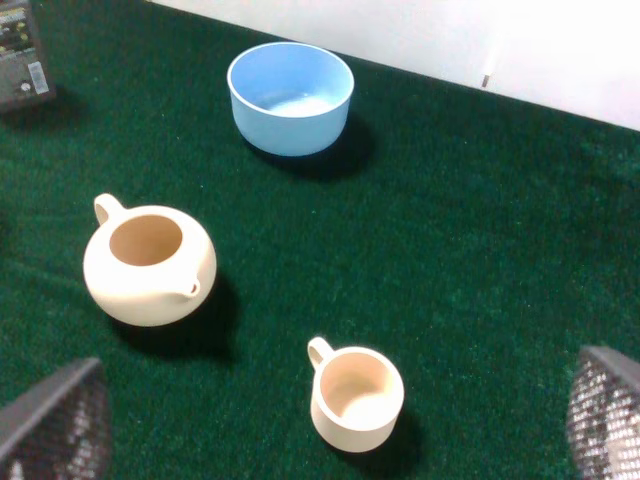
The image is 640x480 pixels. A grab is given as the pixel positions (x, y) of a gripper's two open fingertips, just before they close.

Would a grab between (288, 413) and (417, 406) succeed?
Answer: Yes

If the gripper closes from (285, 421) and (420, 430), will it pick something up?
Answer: Yes

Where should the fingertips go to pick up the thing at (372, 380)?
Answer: [[295, 393], [412, 426]]

